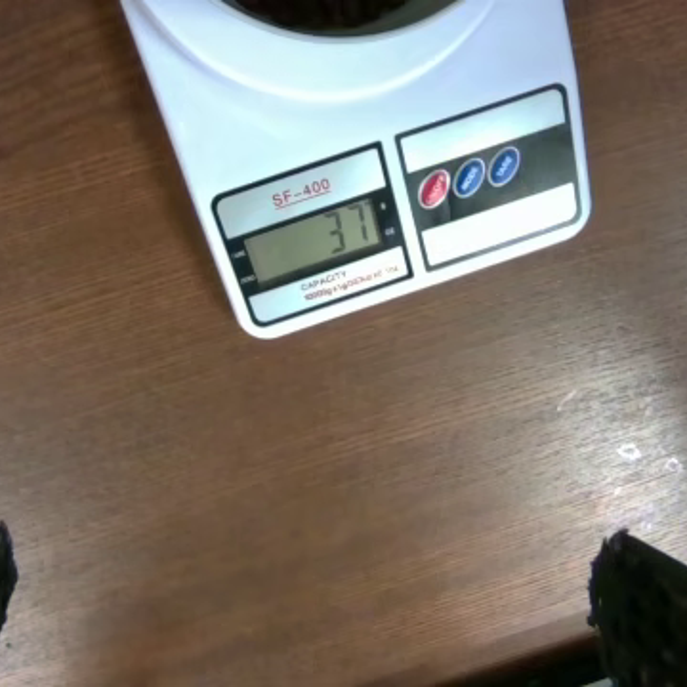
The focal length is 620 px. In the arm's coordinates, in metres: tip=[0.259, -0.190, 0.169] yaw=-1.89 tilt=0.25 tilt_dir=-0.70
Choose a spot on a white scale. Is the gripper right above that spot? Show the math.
White scale: at (378, 144)
Spot straight below the gripper: (272, 338)
Gap right in the picture ≈ 0.039 m
Gap up in the picture ≈ 0.077 m
Picture right, in the arm's axes = (cos(yaw), sin(yaw)) = (cos(-1.89), sin(-1.89)) = (-0.314, -0.949)
Picture up, in the arm's axes = (-sin(yaw), cos(yaw)) = (0.949, -0.314)
Move = gap right × picture right + gap up × picture up = 0.039 × (-0.314, -0.949) + 0.077 × (0.949, -0.314) = (0.061, -0.061) m
New position = tip + move = (0.259, -0.190) + (0.061, -0.061) = (0.320, -0.251) m
Distance to move = √(0.061² + (-0.061)²) = 0.086 m
Lined up (within 0.02 m)? 0.086 ≥ 0.02, so no
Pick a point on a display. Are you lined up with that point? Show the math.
Display: at (336, 231)
Spot straight below the gripper: (272, 338)
Gap right in the picture ≈ 0.024 m
Gap up in the picture ≈ 0.044 m
Picture right, in the arm's axes = (cos(yaw), sin(yaw)) = (cos(-1.89), sin(-1.89)) = (-0.314, -0.949)
Picture up, in the arm's axes = (-sin(yaw), cos(yaw)) = (0.949, -0.314)
Move = gap right × picture right + gap up × picture up = 0.024 × (-0.314, -0.949) + 0.044 × (0.949, -0.314) = (0.034, -0.037) m
New position = tip + move = (0.259, -0.190) + (0.034, -0.037) = (0.293, -0.227) m
Distance to move = √(0.034² + (-0.037)²) = 0.050 m
Lined up (within 0.02 m)? 0.050 ≥ 0.02, so no
